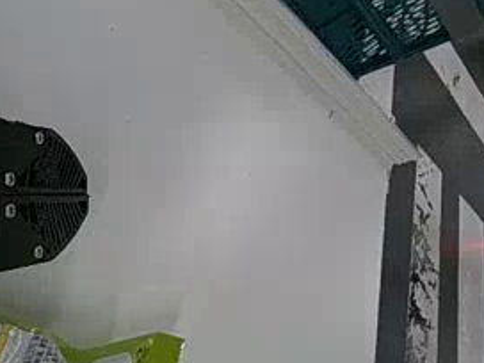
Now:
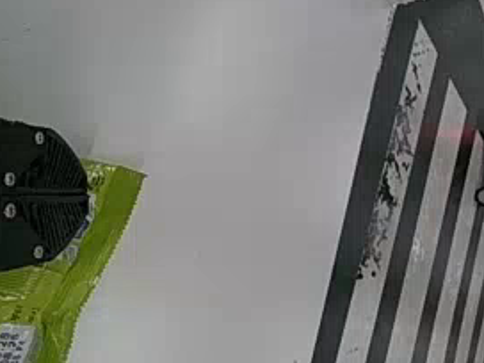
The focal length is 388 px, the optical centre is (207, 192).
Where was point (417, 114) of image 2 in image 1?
[433, 231]
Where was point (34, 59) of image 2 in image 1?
[72, 275]
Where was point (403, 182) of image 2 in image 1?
[433, 302]
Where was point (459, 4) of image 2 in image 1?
[453, 128]
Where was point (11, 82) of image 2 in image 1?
[51, 300]
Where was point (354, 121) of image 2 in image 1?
[369, 277]
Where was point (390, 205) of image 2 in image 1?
[424, 328]
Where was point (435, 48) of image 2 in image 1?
[438, 168]
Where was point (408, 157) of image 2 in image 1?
[433, 275]
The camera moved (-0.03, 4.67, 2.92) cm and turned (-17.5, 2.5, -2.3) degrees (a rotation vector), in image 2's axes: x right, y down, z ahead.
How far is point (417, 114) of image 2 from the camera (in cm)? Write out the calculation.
Match in image 1: (433, 231)
Lens distortion: small
Without the rotation = (433, 231) rotated by (17.5, -2.5, 2.3) degrees = (414, 120)
Shift in y = 120 - 114 = 6 px, too small to triangulate
Depth ≈ 250.4 cm
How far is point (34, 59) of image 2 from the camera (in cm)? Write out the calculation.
Match in image 1: (72, 275)
Lens distortion: small
Without the rotation = (72, 275) rotated by (17.5, -2.5, 2.3) degrees = (54, 150)
Shift in y = 150 - 59 = 91 px
Pixels from centre = 150 - 192 = -42 px
Depth = (focal length * move down - pixels from centre * move ahead) / shift = (388 * 4.67 - (-42) * 2.92) / 91 = (1811.96 - (-122.64)) / 91 = 1934.6 / 91 = 21.3 cm
